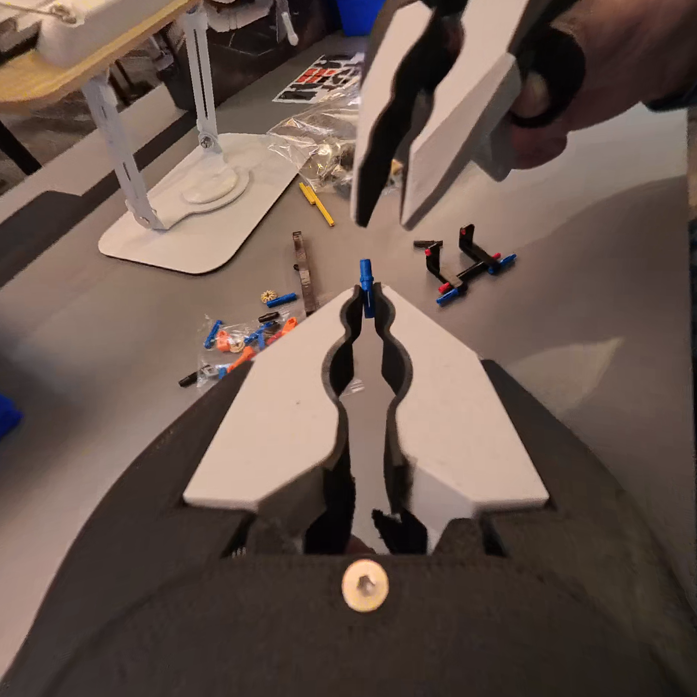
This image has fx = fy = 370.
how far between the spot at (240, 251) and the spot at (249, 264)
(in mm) 23 mm
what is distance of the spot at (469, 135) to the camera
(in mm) 122 mm
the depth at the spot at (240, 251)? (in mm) 346 mm
